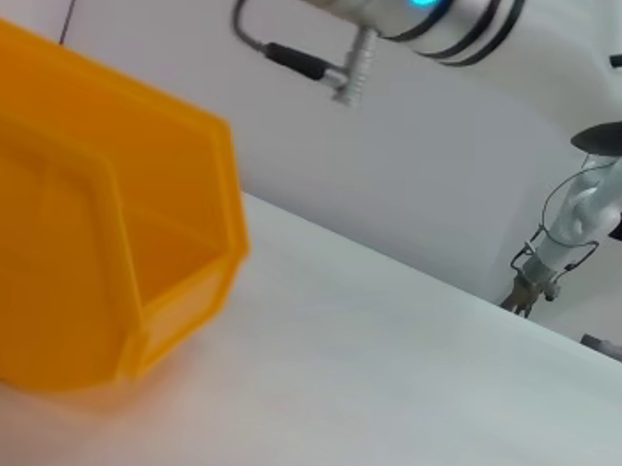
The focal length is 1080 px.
What depth does the camera see the spot at pixel (227, 316) at, in mm? Answer in JSON.
=> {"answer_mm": 653}
What's the depth to the spot at pixel (458, 335), in mm? Answer in JSON.
=> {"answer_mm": 770}
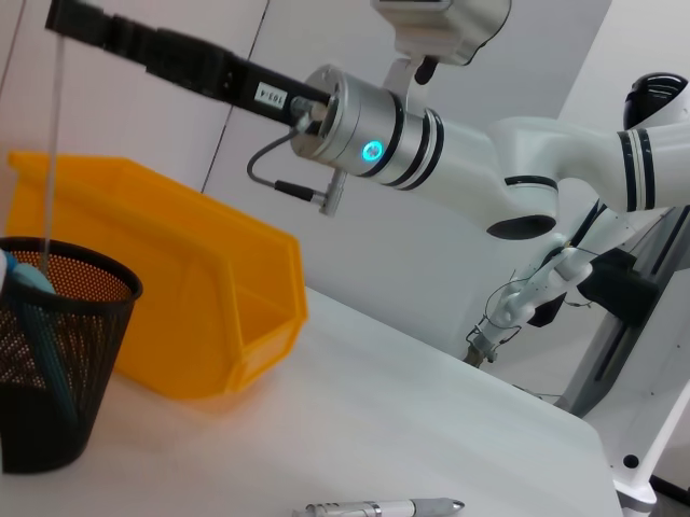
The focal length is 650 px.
What depth does the camera see the spot at pixel (377, 64) at, in mm? Answer in JSON.
=> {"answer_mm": 843}
What's the depth to the spot at pixel (252, 315), in mm? Answer in JSON.
=> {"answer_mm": 574}
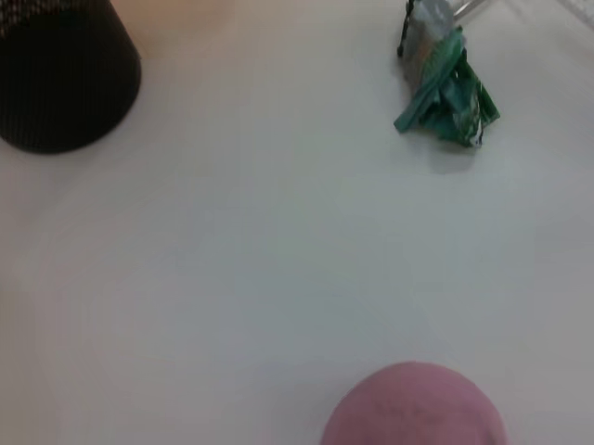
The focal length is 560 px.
What depth does the camera see the spot at pixel (510, 172) at, in mm? Answer in JSON.
=> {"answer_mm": 258}
What's the depth to the spot at pixel (480, 169), in mm? Answer in JSON.
=> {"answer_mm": 260}
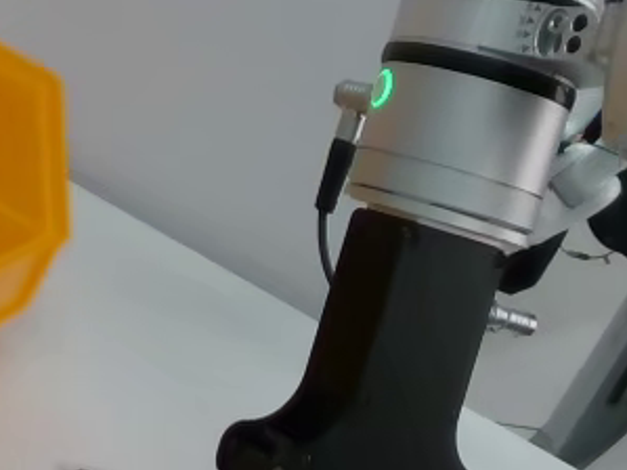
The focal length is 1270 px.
What depth does the camera see the spot at pixel (168, 137) at, in mm? Answer in JSON.
=> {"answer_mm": 873}
What's the depth to the spot at pixel (214, 439), in mm? Answer in JSON.
=> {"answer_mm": 598}
